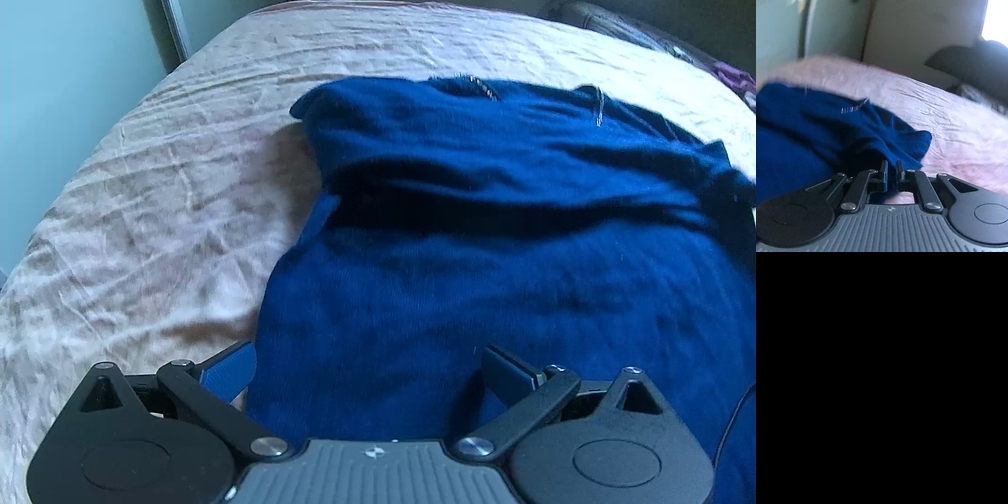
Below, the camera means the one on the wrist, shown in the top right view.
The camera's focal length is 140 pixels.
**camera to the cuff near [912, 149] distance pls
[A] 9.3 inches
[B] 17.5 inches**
A

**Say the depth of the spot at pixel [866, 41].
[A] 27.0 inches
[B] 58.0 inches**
B

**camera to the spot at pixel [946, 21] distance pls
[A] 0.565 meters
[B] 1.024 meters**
B

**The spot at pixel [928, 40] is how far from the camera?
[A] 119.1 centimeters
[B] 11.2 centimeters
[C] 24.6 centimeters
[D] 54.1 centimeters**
A

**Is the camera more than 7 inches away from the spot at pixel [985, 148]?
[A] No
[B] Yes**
B

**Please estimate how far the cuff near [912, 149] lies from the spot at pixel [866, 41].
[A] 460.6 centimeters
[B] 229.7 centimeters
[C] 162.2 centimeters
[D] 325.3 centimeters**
C

